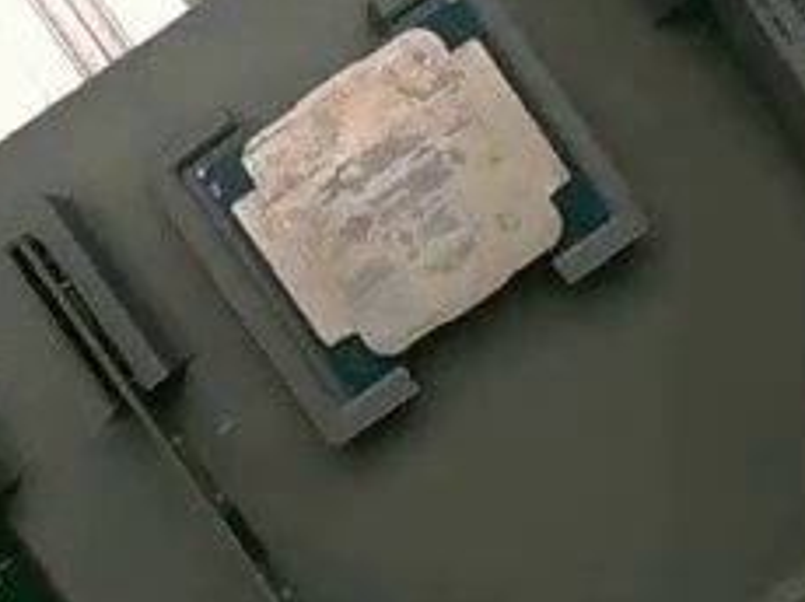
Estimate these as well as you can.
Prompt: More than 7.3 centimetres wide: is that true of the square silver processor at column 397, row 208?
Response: no

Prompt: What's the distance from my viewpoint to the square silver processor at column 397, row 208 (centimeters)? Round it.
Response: 22 centimetres

